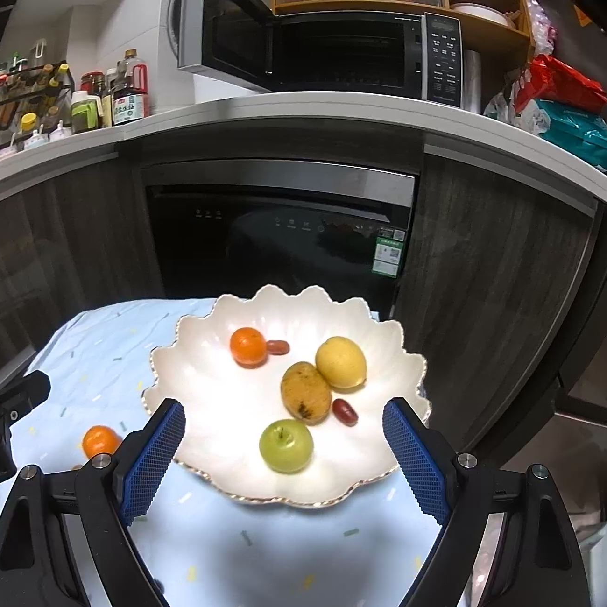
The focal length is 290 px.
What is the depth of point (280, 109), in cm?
34.5
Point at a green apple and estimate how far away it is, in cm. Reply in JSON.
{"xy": [285, 445], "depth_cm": 22.5}
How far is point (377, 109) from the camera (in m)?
0.292
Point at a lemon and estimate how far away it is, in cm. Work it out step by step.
Pixel: (341, 362)
Endpoints: (326, 341), (359, 387)
Apparent size = √((359 - 326)² + (387 - 341)²) = 57 px
Real size ≈ 6.3 cm
Distance = focal length · real size / apparent size = 290 · 6.3 / 57 = 32.1 cm
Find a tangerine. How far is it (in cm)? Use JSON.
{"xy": [249, 345], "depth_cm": 33.4}
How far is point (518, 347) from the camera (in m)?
0.400
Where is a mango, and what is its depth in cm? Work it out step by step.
Pixel: (305, 392)
Endpoints: (286, 410), (324, 378)
Apparent size = √((324 - 286)² + (410 - 378)²) = 50 px
Real size ≈ 5.0 cm
Distance = focal length · real size / apparent size = 290 · 5.0 / 50 = 29.0 cm
